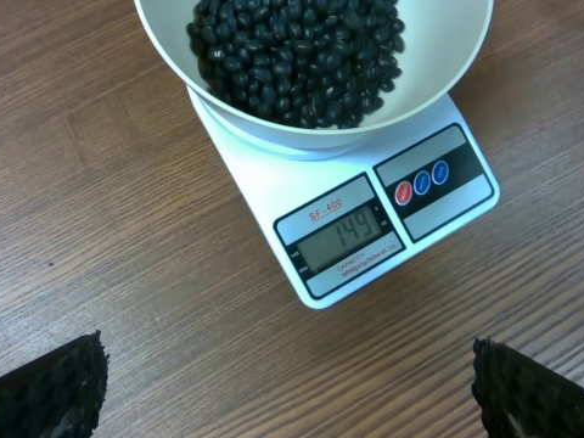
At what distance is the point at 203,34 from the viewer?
219 millimetres

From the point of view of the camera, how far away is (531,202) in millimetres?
278

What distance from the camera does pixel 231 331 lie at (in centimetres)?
25.1

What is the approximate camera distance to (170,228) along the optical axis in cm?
25.9

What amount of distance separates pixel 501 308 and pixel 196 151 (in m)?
0.234

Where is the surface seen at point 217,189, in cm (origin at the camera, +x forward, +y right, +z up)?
(26.5, -5.0, 2.0)

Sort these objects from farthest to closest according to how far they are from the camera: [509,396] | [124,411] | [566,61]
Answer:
[566,61] > [124,411] > [509,396]

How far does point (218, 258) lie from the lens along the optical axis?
0.846 feet

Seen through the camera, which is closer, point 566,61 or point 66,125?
point 66,125

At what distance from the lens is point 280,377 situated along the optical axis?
24.9 cm

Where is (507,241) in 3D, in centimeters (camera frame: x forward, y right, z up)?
(27.3, 15.2, -1.6)

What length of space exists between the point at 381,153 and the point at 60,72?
224mm

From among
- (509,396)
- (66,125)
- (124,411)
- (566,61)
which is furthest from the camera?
(566,61)

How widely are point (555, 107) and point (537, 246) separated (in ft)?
0.353

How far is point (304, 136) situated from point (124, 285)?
157mm

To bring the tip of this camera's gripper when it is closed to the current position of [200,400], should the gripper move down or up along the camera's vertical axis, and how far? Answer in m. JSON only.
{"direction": "down", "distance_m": 0.079}

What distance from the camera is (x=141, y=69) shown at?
10.80 inches

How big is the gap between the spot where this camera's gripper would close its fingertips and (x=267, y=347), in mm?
164

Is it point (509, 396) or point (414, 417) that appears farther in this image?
point (414, 417)

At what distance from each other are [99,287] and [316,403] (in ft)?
0.511

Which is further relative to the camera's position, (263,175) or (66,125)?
(66,125)

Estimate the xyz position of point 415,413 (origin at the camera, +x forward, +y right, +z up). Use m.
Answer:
(0.252, 0.080, -0.126)

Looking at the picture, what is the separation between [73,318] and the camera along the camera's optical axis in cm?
24.6

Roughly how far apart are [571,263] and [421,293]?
0.113 metres

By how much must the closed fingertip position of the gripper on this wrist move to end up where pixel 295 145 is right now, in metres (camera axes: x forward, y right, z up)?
(0.109, 0.001, 0.072)

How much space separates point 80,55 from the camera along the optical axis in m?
0.273

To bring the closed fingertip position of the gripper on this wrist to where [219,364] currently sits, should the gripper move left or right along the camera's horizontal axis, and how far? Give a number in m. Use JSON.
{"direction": "left", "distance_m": 0.046}
